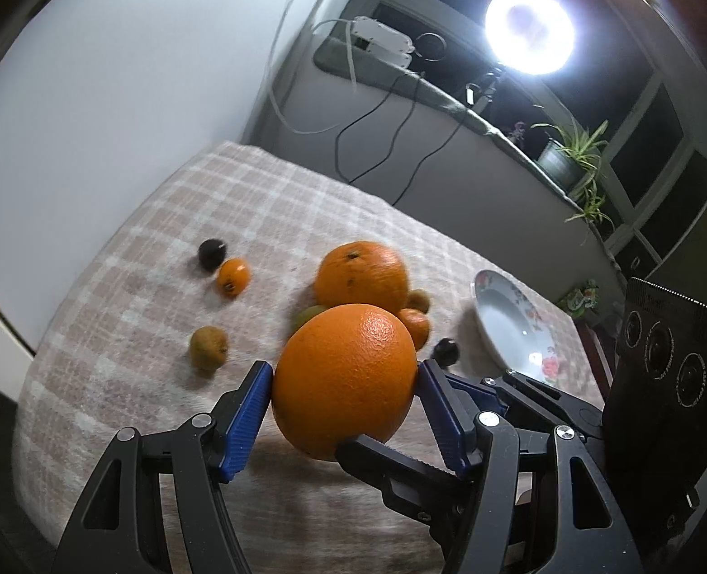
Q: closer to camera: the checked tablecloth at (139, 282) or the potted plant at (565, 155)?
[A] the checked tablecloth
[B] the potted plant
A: A
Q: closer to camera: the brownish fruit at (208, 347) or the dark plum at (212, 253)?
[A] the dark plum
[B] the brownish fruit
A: B
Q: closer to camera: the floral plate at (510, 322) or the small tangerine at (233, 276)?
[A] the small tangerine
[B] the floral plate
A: A
